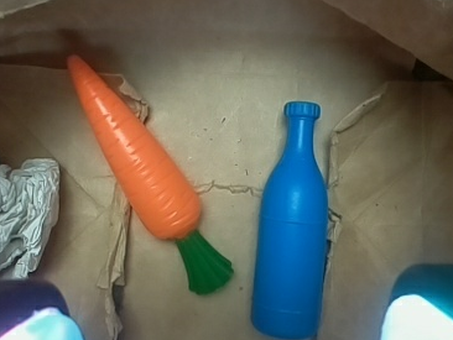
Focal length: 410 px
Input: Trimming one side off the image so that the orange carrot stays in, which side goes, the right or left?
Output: right
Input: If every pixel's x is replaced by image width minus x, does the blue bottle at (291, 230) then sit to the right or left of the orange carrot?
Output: left
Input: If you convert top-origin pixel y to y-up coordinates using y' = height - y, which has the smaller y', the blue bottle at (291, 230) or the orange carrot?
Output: the blue bottle
